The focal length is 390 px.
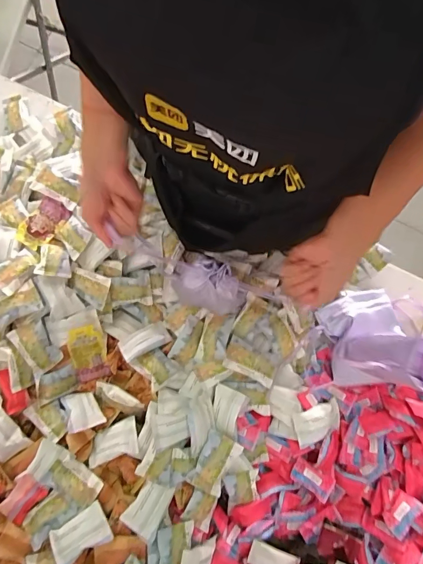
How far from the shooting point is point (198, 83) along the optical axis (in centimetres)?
24.4

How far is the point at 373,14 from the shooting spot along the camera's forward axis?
0.583ft

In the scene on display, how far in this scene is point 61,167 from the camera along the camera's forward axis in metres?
0.642

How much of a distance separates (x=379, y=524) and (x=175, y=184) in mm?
535

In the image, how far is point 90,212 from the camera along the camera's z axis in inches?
18.70

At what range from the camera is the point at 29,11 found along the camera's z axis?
1.124m

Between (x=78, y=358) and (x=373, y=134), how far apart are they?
0.503m

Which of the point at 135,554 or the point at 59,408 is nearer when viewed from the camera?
the point at 135,554

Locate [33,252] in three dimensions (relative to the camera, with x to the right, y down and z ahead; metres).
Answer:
(-0.273, -0.045, 0.599)

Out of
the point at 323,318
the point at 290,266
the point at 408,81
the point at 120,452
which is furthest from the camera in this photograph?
the point at 323,318

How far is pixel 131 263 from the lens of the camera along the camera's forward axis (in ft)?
2.042

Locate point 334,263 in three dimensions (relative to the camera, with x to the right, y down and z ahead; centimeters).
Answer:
(14.2, -2.1, 45.4)

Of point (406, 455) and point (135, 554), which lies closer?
point (135, 554)

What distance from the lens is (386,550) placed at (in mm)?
535

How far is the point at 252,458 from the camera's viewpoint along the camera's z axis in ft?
1.873

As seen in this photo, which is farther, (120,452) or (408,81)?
(120,452)

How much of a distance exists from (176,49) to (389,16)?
0.377ft

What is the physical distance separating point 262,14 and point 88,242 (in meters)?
0.459

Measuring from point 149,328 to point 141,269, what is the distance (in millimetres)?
97

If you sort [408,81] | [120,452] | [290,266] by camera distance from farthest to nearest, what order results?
[120,452] → [290,266] → [408,81]

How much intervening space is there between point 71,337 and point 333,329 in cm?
39.7

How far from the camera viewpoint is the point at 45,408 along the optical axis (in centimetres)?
57.1

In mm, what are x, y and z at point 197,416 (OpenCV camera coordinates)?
(-18, 181, 526)
